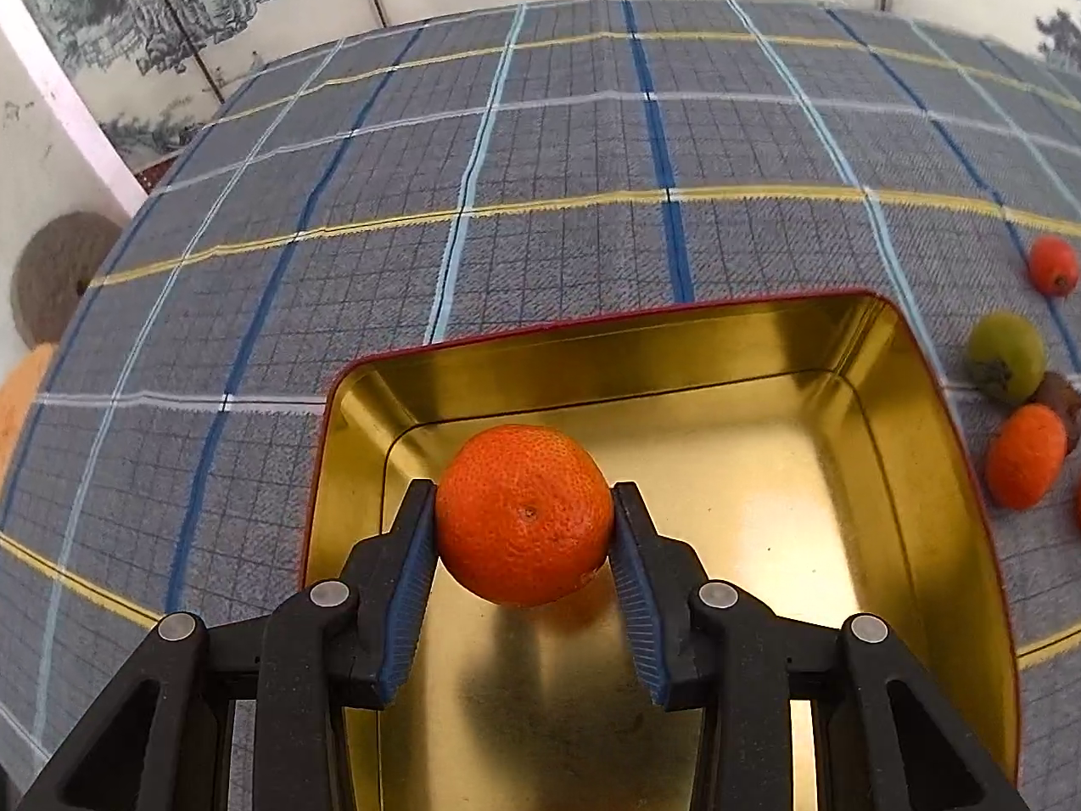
Operator: Would the orange fruit at (524,502) go between two walls 0.06 metres apart? (Y/N)
Robot: Y.
Operator: Need depth of the orange fruit at (524,502) from the camera.
Robot: 0.10 metres.
Operator: What depth would a depth sensor at the camera report for the gold tin tray at (788,436)?
Robot: 0.16 metres.
